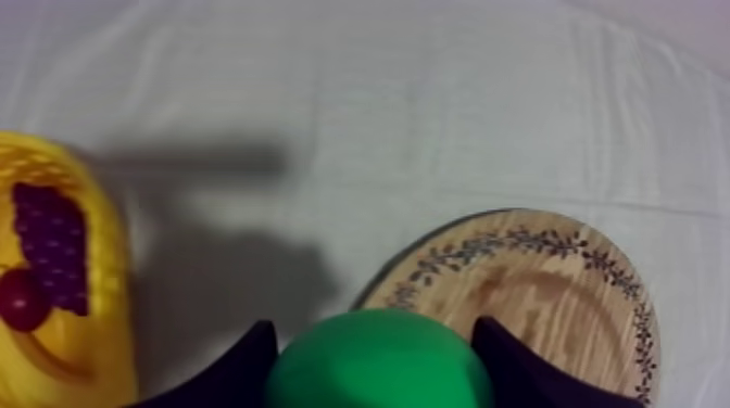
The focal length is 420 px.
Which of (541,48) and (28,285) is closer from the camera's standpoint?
(28,285)

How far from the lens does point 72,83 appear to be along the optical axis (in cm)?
29.3

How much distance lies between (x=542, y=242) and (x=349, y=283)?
159 mm

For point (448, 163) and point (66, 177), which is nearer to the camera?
point (66, 177)

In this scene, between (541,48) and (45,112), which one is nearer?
(45,112)

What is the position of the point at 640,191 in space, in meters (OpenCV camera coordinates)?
(0.281, -0.017, 0.361)

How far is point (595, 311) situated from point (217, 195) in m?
0.329

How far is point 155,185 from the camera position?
0.971 ft

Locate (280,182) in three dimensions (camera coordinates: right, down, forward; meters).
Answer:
(-0.063, -0.019, 0.313)

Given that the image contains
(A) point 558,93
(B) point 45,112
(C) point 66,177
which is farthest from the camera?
(A) point 558,93

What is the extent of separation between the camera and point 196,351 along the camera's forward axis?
11.16 inches

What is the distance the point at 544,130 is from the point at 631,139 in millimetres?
117

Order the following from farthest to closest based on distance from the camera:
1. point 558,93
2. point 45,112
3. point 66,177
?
point 558,93 → point 45,112 → point 66,177

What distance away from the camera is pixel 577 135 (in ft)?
1.170

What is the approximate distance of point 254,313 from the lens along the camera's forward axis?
29.4 cm

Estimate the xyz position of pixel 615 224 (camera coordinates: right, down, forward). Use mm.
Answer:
(239, 16, 350)

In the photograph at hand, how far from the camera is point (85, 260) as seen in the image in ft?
0.822

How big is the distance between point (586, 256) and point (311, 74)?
11.02 inches

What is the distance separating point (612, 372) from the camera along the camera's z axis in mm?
316

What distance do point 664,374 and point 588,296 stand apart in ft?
0.539

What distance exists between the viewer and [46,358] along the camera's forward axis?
0.248 m

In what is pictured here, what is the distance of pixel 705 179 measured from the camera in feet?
1.243

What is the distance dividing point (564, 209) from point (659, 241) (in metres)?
0.134
